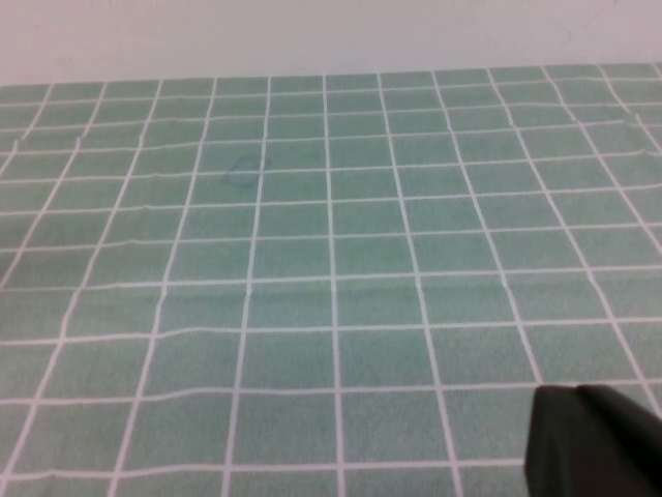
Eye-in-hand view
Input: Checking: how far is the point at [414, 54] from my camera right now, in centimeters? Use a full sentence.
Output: In camera coordinates, the point at [414, 54] has a depth of 57.1 centimeters.
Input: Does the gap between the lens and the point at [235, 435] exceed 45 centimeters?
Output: No
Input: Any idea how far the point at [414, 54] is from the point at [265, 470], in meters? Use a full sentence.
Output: The straight-line distance between the point at [414, 54] and the point at [265, 470] is 0.422 meters.
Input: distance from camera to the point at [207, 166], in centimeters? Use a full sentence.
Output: From the lens, the point at [207, 166] is about 46.5 centimeters away.
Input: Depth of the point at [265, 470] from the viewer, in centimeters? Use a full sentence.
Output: From the lens, the point at [265, 470] is about 27.1 centimeters away.
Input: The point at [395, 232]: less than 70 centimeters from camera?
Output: Yes
